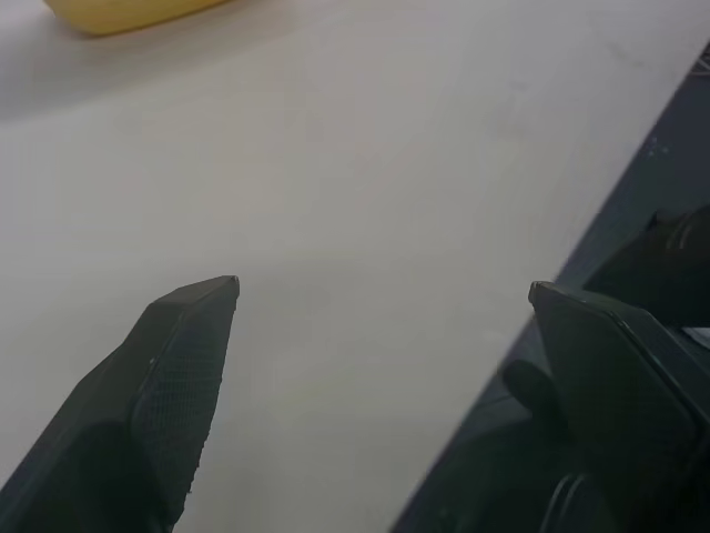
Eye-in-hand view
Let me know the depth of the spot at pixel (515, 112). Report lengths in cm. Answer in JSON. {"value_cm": 20.6}
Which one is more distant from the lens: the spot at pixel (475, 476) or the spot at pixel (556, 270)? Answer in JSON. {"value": "spot at pixel (556, 270)"}
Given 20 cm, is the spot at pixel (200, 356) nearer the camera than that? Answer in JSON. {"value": true}
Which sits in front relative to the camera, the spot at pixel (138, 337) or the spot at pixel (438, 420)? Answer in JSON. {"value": "spot at pixel (138, 337)"}
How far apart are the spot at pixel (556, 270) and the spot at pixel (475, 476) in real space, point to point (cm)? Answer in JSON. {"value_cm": 7.9}
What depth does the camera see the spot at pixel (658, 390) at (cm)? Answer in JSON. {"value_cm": 6.2}
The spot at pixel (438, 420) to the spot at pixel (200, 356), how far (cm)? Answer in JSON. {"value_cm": 8.7}
